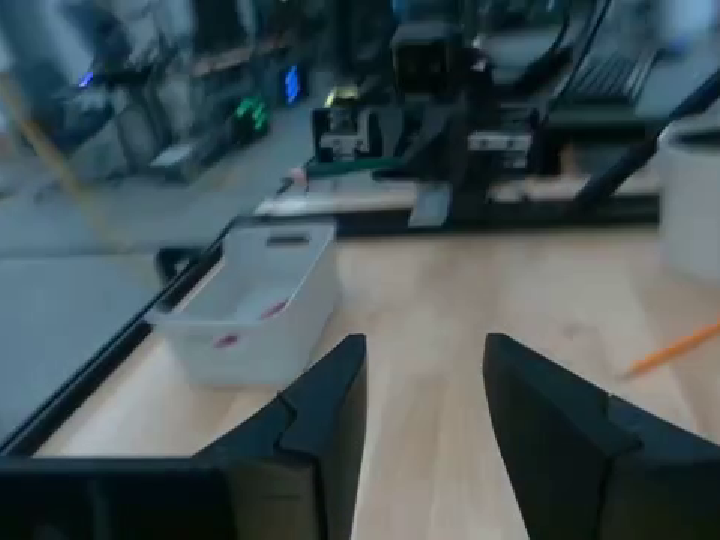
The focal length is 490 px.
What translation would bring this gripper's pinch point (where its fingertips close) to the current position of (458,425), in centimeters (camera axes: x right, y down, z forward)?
(6.4, 10.5, 27.8)

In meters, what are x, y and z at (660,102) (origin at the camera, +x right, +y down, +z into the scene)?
(0.549, -0.306, 0.854)

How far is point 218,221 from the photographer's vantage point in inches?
133.76

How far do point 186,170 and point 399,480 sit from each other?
4399 millimetres

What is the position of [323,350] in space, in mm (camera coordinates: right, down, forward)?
(-37, 83, 502)

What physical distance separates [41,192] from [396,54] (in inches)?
210.63

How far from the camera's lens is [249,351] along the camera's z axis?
45.0 cm

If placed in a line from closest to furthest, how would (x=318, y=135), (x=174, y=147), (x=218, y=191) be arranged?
(x=318, y=135)
(x=218, y=191)
(x=174, y=147)

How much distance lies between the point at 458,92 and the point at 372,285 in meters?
0.279

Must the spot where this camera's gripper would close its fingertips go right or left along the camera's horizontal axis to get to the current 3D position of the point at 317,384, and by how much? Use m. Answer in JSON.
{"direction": "left", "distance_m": 0.023}

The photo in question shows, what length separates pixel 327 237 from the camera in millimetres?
574

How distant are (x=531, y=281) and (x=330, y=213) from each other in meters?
0.352

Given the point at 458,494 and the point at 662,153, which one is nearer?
the point at 458,494

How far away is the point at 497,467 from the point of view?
34.6cm

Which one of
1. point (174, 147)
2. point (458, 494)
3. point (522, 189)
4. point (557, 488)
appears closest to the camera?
point (557, 488)

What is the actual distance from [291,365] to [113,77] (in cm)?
486.6

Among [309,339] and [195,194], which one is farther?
[195,194]

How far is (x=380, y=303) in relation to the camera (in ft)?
1.848

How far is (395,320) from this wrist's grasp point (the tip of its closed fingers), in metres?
0.421

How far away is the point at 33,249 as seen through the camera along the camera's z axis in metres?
3.502

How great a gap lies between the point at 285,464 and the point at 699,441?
0.051 metres

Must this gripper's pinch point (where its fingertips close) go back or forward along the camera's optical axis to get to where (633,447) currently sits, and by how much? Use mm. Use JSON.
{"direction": "back", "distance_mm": 52}

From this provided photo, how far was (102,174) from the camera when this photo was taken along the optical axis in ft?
15.757

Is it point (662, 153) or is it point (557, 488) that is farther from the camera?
point (662, 153)

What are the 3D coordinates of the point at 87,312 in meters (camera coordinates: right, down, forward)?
(-1.397, 0.220, 2.553)

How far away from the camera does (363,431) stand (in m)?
0.094

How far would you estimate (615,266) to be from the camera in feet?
1.793
